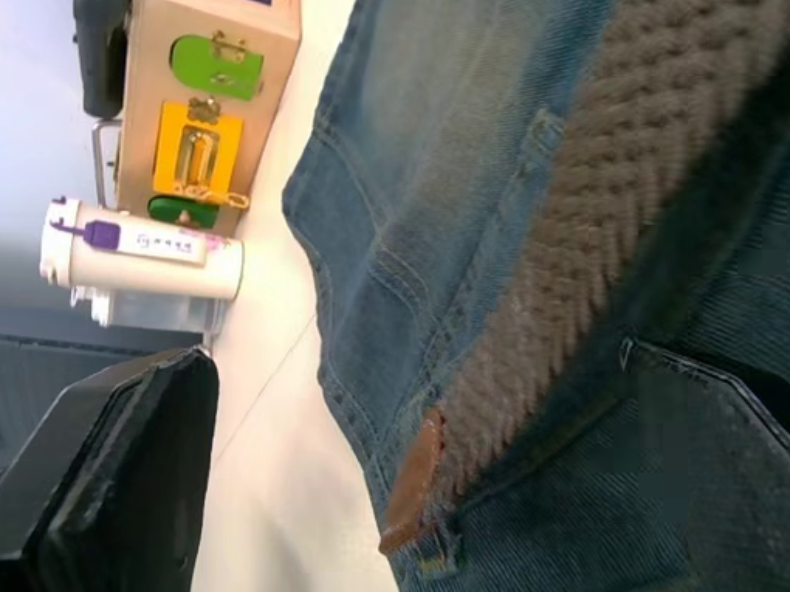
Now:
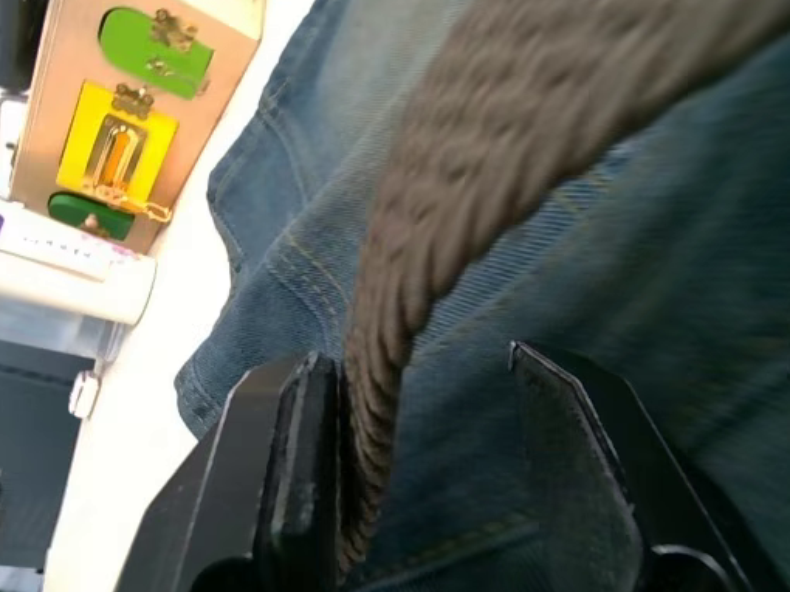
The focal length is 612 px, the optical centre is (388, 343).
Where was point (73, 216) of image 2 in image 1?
[169, 214]
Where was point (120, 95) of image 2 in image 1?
[193, 107]
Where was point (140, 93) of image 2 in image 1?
[209, 103]
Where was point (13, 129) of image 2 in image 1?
[111, 149]
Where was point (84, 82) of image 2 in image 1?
[163, 103]
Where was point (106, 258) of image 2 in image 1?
[202, 246]
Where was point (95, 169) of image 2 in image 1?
[182, 173]
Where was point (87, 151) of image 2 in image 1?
[174, 158]
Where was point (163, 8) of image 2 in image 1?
[217, 29]
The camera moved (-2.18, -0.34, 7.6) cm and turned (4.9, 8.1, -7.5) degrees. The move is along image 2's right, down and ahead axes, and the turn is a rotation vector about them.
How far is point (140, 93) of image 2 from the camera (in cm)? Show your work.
In image 1: (209, 103)
Lens distortion: small
With the camera's turn undone = (209, 103) rotated by (-4.9, -8.1, 7.5) degrees = (149, 124)
Disparity in y = 124 - 93 = 31 px
Pixels from centre = 124 - 343 = -219 px
Depth = (focal length × move down - pixels from centre × move ahead) / disparity = (612 × (-0.34) - (-219) × 7.6) / 31 = (-208.08 - (-1664.4)) / 31 = 1456.32 / 31 = 47.0 cm
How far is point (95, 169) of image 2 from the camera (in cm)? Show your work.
In image 1: (182, 173)
Lens distortion: small
With the camera's turn undone = (182, 173) rotated by (-4.9, -8.1, 7.5) degrees = (108, 188)
Disparity in y = 188 - 169 = 19 px
Pixels from centre = 188 - 343 = -155 px
Depth = (focal length × move down - pixels from centre × move ahead) / disparity = (612 × (-0.34) - (-155) × 7.6) / 19 = (-208.08 - (-1178)) / 19 = 969.92 / 19 = 51.0 cm
